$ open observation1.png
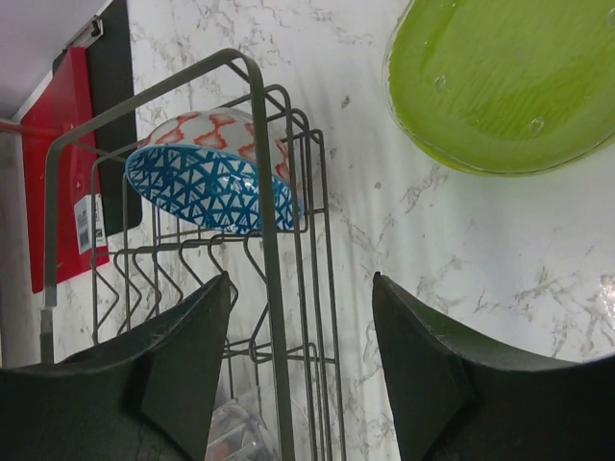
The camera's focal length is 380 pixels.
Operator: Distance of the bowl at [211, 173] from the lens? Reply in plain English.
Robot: The bowl at [211, 173] appears at a camera distance of 297 millimeters.
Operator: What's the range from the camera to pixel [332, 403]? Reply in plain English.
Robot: As far as I can tell, pixel [332, 403] is 291 millimeters from the camera.
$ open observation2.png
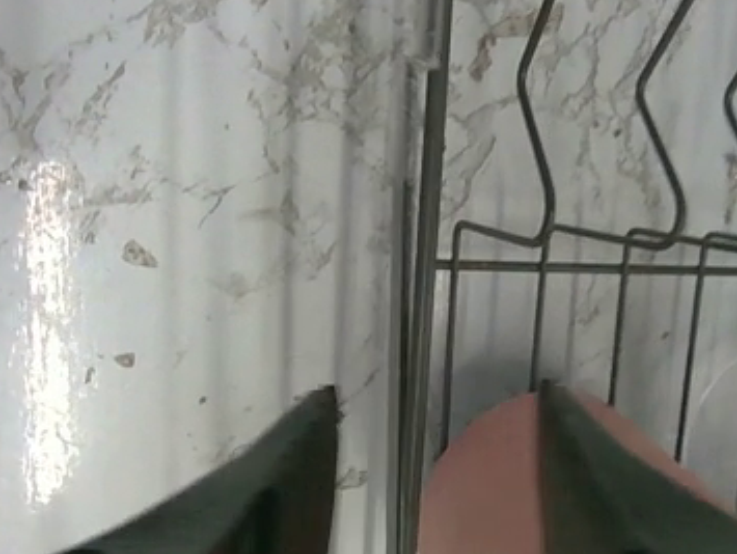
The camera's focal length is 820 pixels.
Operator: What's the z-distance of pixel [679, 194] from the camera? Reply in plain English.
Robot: Pixel [679, 194] is at a depth of 292 millimeters.
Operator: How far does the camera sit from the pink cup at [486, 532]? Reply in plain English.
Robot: Looking through the camera, the pink cup at [486, 532] is about 228 millimeters away.
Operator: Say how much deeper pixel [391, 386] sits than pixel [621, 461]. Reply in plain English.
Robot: From the camera, pixel [391, 386] is more distant than pixel [621, 461] by 180 millimeters.
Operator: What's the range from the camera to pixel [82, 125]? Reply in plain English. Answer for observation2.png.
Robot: Pixel [82, 125] has a depth from the camera of 252 millimeters.
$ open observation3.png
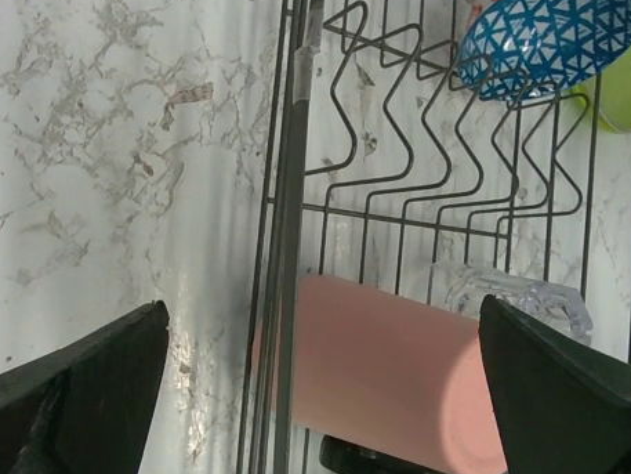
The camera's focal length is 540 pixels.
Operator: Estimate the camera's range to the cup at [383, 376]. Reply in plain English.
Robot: From the viewpoint of this photo, the cup at [383, 376] is 223 millimeters away.
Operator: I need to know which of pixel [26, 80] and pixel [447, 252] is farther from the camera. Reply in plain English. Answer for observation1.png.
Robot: When pixel [26, 80] and pixel [447, 252] are compared by camera distance, the farther is pixel [26, 80].
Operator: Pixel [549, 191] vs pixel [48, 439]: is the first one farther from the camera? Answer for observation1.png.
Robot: Yes
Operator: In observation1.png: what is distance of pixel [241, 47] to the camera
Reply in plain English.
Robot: Looking through the camera, pixel [241, 47] is about 358 millimeters away.
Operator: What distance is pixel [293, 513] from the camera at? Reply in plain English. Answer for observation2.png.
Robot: Pixel [293, 513] has a depth from the camera of 97 millimeters.
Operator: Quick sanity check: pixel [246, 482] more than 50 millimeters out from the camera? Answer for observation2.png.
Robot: Yes
